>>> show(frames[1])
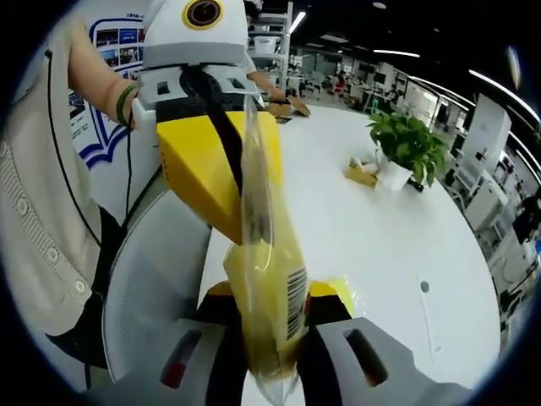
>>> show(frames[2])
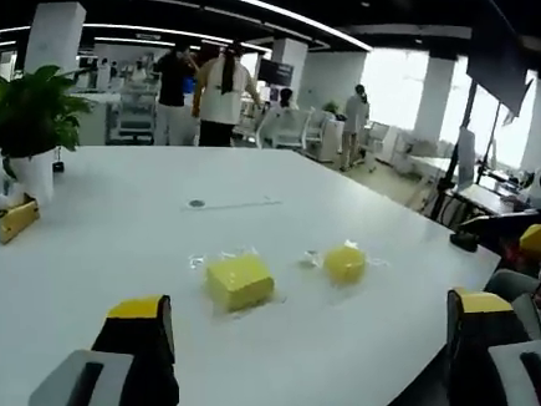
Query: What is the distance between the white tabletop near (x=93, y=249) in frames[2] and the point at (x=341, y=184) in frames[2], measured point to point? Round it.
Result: 0.89m
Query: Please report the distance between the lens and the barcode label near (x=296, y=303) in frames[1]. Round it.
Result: 0.05m
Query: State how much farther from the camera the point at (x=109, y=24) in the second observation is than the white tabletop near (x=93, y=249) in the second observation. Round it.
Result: 4.09m
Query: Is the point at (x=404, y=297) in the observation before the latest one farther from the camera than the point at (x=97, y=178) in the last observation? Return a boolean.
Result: false
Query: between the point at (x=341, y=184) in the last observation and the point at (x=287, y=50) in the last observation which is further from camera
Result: the point at (x=287, y=50) in the last observation
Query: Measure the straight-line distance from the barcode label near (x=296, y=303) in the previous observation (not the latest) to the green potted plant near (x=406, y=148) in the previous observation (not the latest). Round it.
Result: 0.62m
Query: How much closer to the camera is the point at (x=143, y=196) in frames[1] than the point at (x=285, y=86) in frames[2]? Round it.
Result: 2.18m
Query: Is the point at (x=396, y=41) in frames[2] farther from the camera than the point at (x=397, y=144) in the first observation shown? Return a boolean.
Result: true
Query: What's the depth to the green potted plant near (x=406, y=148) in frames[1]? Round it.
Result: 0.44m
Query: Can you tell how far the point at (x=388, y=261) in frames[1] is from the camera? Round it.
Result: 0.40m
